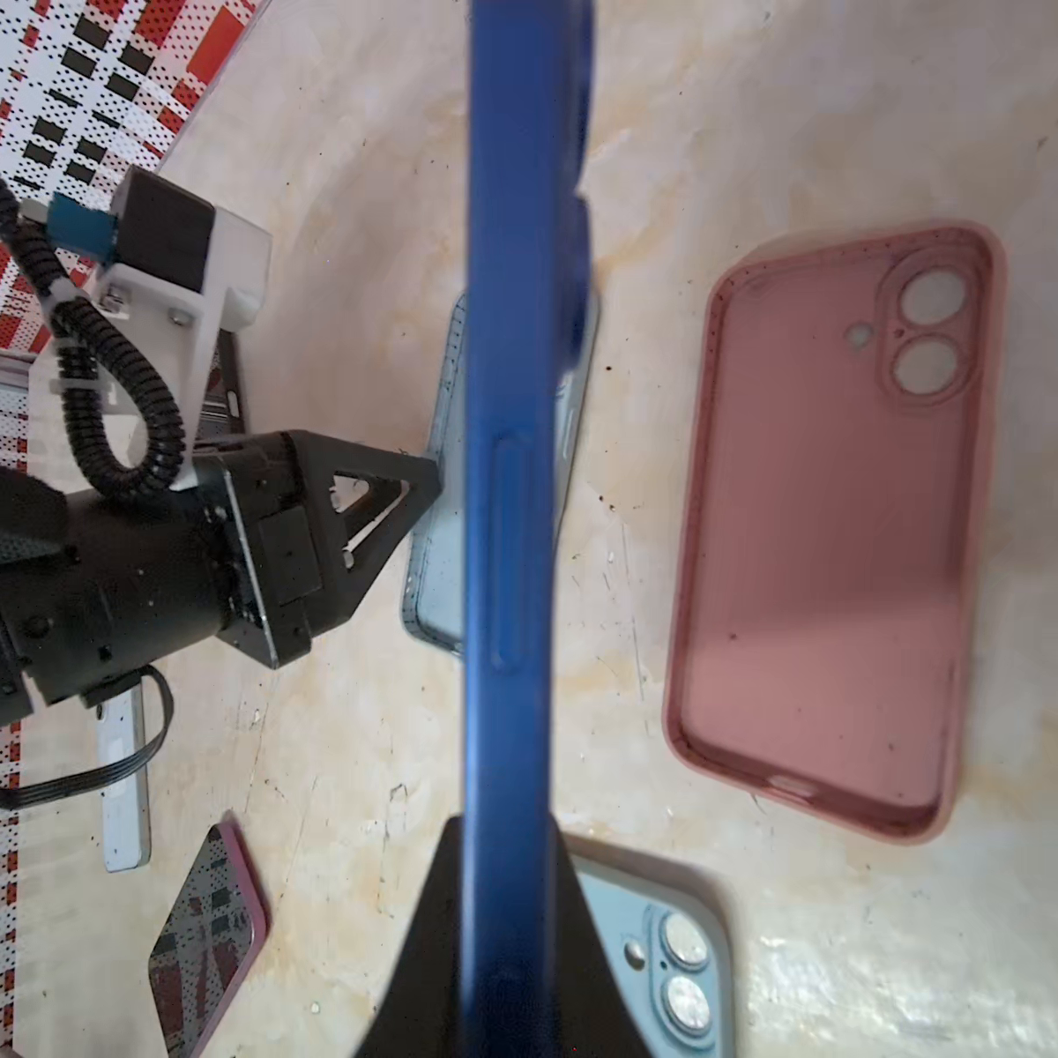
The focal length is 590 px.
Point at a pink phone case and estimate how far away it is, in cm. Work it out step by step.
Pixel: (839, 472)
Endpoints: (803, 808), (863, 240)
Size in the image = sqrt((863 - 803)^2 + (808 - 240)^2) = 571 px
Real size: about 15.1 cm
Distance from the camera = focal length * real size / size in the image = 590 * 15.1 / 571 = 15.6 cm
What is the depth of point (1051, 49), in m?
0.15
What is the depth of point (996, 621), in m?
0.14
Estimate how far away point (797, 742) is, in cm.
16.9
